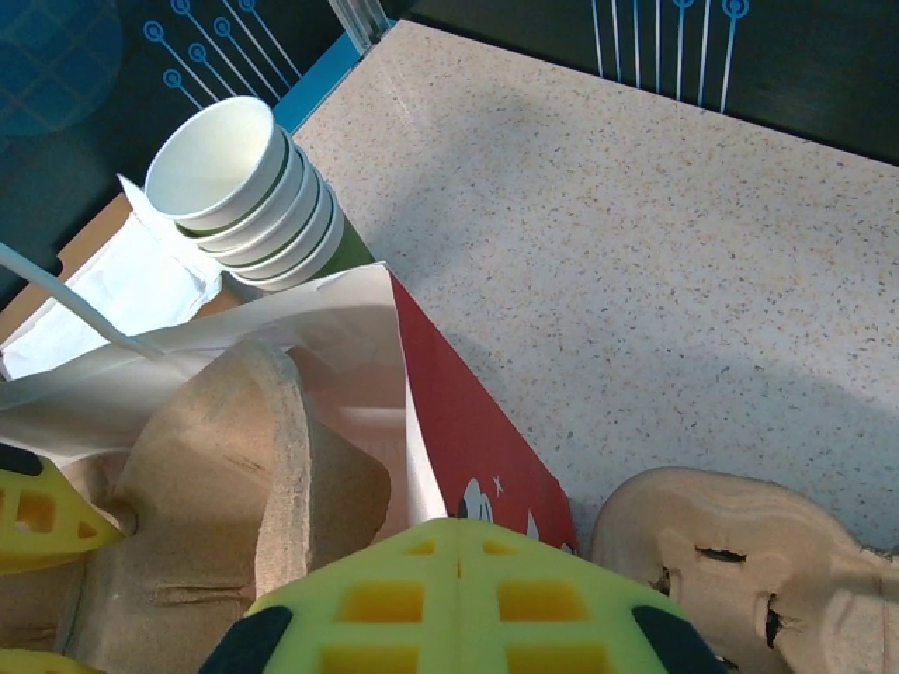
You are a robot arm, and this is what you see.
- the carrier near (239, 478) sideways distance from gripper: left 6.5 centimetres
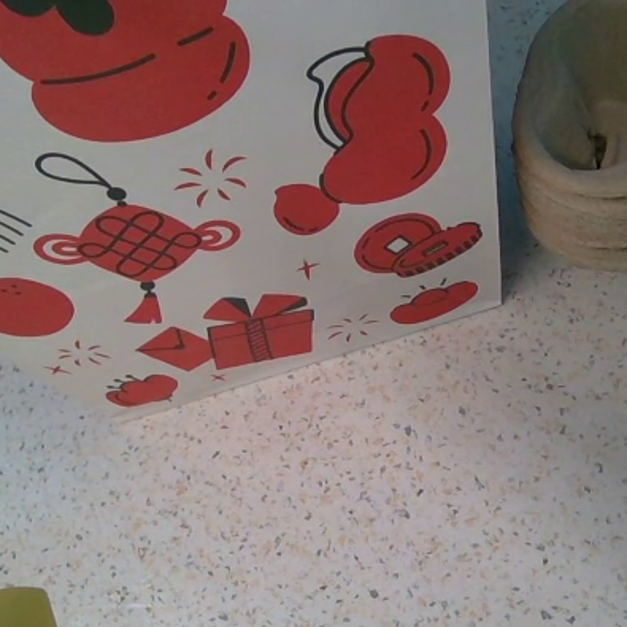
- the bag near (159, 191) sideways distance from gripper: left 6.2 centimetres
